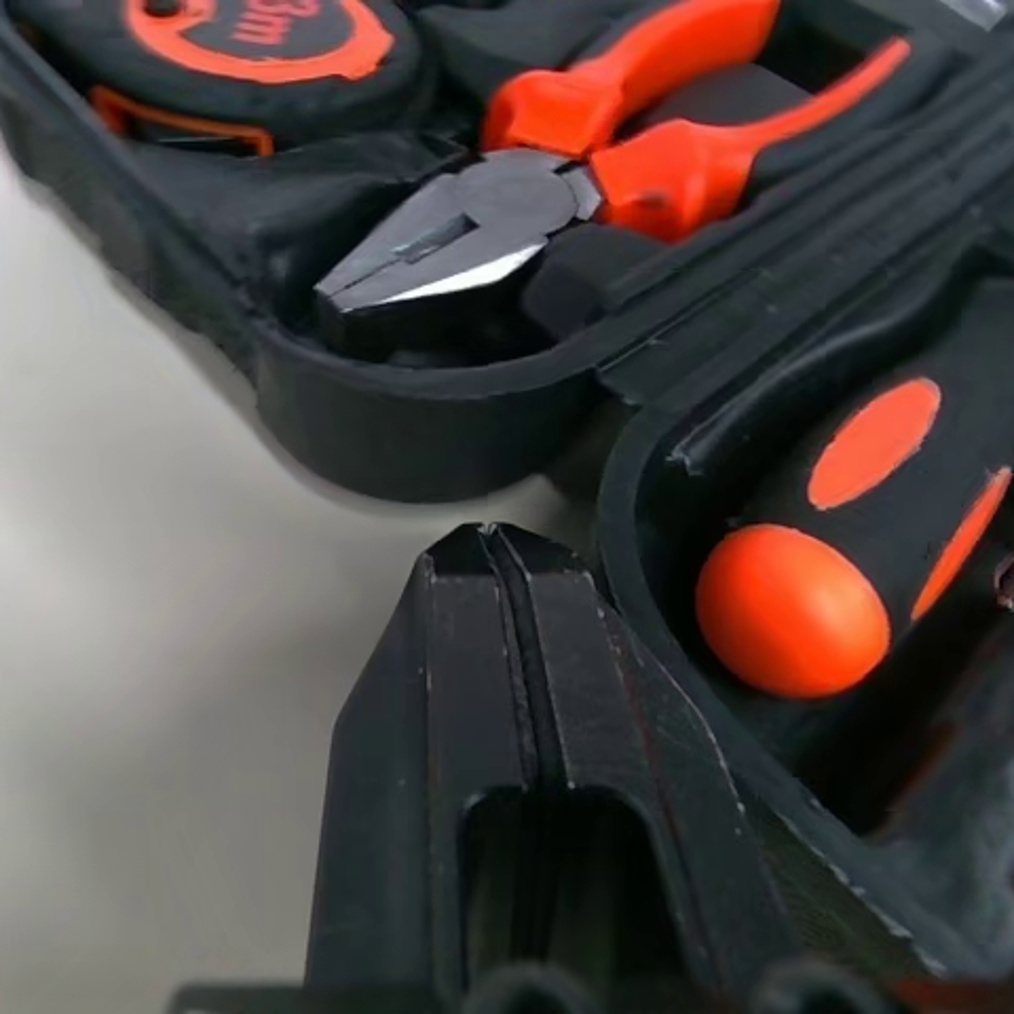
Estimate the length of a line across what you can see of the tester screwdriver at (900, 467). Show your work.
Real span ≈ 2.2 cm
Edges: (836, 413), (979, 535)
Apparent span = √((979 - 836)² + (535 - 413)²) = 188 px
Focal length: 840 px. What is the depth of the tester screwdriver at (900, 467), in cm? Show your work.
Distance = focal length · real span / apparent span = 840 · 2.2 / 188 = 9.8 cm
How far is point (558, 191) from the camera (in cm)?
12.5
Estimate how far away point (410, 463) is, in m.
0.104
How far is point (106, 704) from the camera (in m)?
0.095
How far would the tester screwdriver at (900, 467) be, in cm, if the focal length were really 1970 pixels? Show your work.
Distance = focal length · real span / apparent span = 1970 · 2.2 / 188 = 23.1 cm
